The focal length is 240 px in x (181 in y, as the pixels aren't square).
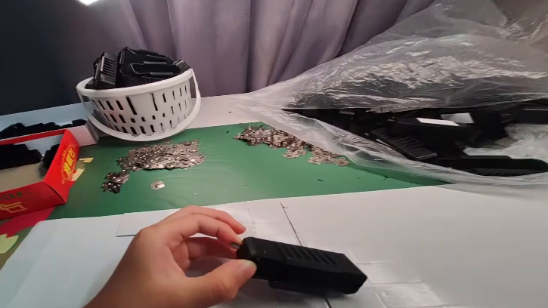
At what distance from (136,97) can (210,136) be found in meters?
0.132

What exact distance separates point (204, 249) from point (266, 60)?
470 millimetres

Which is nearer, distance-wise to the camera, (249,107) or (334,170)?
(334,170)

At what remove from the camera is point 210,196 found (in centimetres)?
23.9

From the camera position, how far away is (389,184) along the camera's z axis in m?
0.277

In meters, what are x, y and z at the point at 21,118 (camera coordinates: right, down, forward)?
(-0.505, -0.094, 0.350)

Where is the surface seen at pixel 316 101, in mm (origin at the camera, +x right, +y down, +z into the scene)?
(52, -92, 337)

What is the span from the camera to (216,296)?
0.380 feet

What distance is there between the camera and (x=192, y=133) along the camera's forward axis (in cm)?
36.3

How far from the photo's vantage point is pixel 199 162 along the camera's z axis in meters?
0.292

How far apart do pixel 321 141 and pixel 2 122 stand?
58.2cm

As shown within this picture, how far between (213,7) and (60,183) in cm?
43.1

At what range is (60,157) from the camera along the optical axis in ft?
0.748

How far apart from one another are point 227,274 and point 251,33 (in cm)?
50.4

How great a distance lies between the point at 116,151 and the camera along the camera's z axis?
1.009 feet

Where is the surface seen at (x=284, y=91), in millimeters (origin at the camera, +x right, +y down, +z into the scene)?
(14, -122, 361)

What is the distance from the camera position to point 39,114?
1.183 ft

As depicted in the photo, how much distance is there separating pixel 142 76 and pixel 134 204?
0.208 metres

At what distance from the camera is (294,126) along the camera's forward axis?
1.057ft
